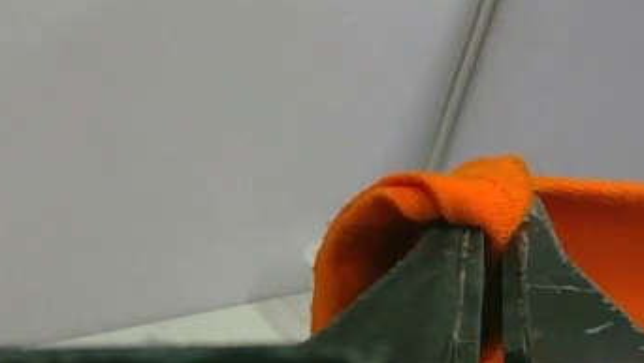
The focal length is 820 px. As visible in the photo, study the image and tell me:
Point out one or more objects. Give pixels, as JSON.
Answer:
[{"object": "cloth", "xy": [490, 196]}]

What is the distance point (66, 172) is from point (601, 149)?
65.5 cm

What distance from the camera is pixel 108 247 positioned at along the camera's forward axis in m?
1.013

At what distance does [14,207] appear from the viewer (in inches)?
36.19

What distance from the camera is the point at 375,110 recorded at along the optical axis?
1.163 m

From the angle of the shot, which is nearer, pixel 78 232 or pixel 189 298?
pixel 78 232

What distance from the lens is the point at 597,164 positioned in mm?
1069

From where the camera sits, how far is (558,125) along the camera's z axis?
3.663 feet

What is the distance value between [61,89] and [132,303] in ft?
1.017

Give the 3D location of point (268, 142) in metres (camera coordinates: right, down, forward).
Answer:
(-0.064, -0.052, 1.075)

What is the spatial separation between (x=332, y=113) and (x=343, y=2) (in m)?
0.159

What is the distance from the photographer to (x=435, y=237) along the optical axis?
11.5 cm

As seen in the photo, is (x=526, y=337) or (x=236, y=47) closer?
(x=526, y=337)

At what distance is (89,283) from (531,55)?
64.7cm

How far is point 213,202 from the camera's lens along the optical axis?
107.1 centimetres

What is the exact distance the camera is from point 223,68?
3.221 feet

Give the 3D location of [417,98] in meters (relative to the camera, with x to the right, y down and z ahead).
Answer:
(0.142, -0.123, 1.205)

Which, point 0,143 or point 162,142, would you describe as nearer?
point 0,143
